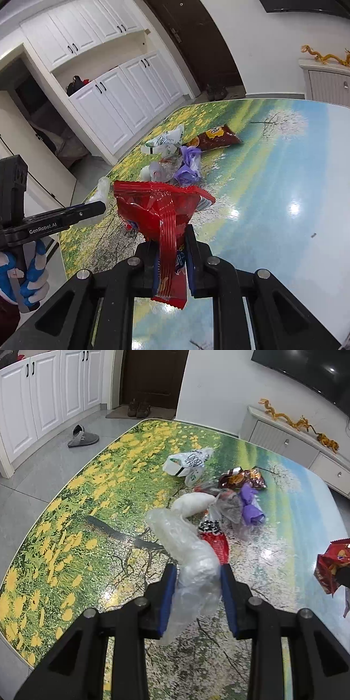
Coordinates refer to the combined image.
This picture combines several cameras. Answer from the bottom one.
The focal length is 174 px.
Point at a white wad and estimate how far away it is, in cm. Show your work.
Position in the image: (192, 502)
Edges: (189, 493), (197, 513)
Span in pixels = sqrt((197 - 189)^2 + (513 - 493)^2) = 22 px
Actual span ≈ 2.7 cm
Depth = focal length * actual span / span in pixels = 174 * 2.7 / 22 = 21.4 cm
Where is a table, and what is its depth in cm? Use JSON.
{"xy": [68, 491], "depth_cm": 22.1}
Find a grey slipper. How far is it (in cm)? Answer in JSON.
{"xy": [82, 436], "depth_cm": 104.3}
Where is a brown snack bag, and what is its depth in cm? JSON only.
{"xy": [243, 478], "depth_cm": 27.2}
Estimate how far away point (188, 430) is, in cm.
41.5
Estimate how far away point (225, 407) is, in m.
1.238
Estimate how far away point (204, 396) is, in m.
1.197
